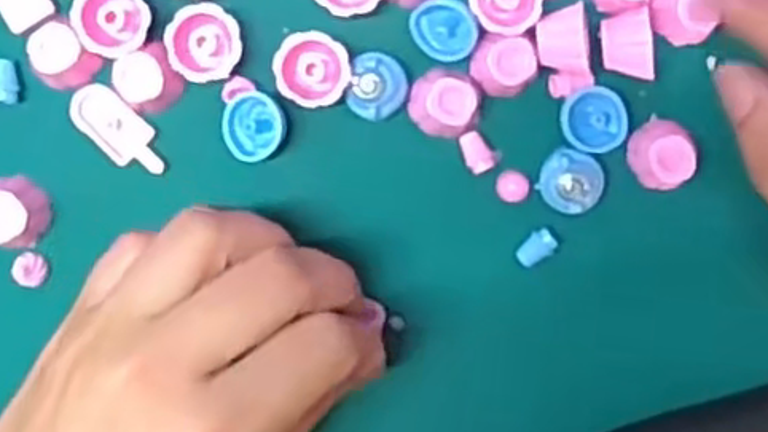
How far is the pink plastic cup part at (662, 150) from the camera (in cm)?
30.3
